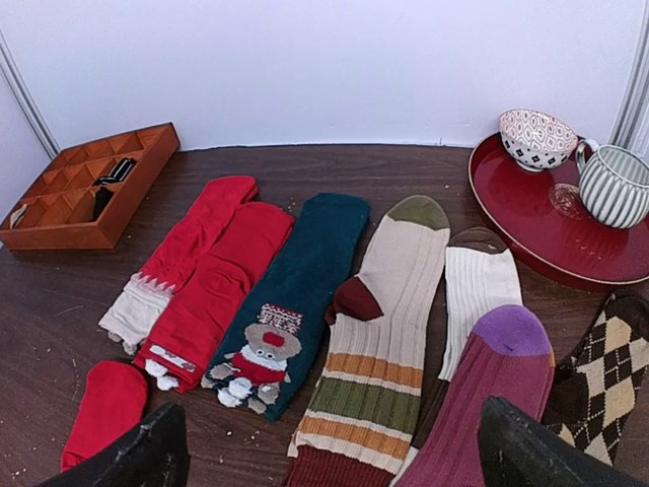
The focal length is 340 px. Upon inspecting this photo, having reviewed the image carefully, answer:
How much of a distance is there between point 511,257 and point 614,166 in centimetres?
18.6

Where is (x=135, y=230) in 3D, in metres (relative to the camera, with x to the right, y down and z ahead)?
(-0.285, -0.015, 0.452)

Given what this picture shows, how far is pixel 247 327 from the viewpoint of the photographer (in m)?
0.310

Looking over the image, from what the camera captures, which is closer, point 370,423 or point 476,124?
point 370,423

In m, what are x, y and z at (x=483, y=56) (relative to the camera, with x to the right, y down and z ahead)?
(0.216, -0.259, 0.402)

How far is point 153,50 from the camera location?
1.538ft

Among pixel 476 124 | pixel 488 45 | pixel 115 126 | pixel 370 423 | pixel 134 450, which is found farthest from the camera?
pixel 115 126

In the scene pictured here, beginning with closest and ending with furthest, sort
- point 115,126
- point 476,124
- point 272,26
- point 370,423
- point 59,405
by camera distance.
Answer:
point 370,423 < point 59,405 < point 272,26 < point 476,124 < point 115,126

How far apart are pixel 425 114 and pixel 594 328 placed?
377mm

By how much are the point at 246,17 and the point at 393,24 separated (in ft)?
0.693

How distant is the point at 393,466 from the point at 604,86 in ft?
1.889

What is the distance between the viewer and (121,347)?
0.321 meters

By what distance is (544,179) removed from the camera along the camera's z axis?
0.416 metres

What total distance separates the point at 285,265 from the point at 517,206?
292mm

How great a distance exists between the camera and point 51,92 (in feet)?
1.771

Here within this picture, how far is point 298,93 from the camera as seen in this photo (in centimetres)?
50.1

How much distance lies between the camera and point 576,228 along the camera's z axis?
0.350m

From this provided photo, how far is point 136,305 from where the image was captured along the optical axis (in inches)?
13.40

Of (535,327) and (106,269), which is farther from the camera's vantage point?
(106,269)

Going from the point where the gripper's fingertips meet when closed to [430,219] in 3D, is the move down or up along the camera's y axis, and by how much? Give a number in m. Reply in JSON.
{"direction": "up", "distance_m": 0.078}

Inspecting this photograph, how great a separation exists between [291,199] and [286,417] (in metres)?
0.275

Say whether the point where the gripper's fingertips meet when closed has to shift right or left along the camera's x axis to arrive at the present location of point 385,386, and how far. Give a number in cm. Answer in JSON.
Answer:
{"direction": "right", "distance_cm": 4.4}

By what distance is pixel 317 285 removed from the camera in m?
0.328

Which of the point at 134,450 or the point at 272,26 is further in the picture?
the point at 272,26

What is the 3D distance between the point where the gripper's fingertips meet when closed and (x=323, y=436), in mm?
176

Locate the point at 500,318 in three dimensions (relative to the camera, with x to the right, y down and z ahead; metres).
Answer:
(0.141, 0.064, 0.256)

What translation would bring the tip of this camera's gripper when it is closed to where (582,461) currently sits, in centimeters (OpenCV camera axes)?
(5.4, -0.6, -4.1)
